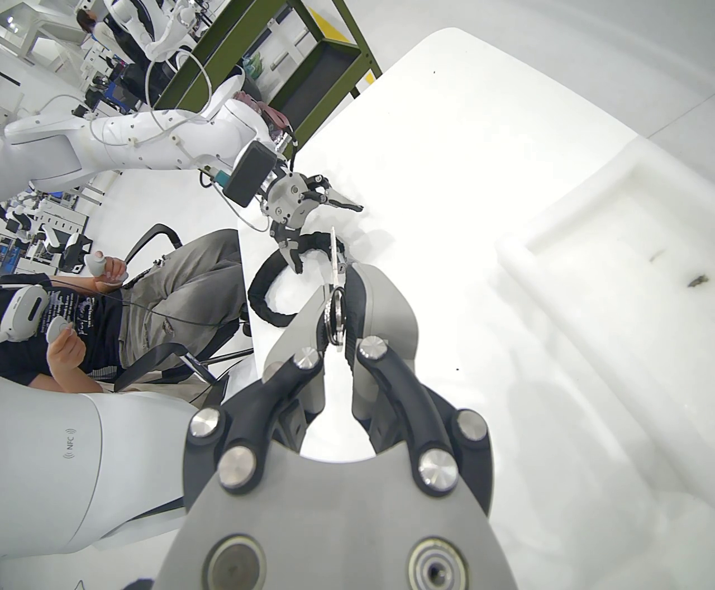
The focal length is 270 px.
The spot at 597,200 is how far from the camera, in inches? 9.3 inches
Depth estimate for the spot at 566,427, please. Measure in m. 0.232 metres
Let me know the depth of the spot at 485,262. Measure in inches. 12.4 inches
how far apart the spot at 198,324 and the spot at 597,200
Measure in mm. 901 millimetres
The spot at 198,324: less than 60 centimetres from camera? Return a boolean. false
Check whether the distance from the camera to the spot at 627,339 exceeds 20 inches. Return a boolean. false
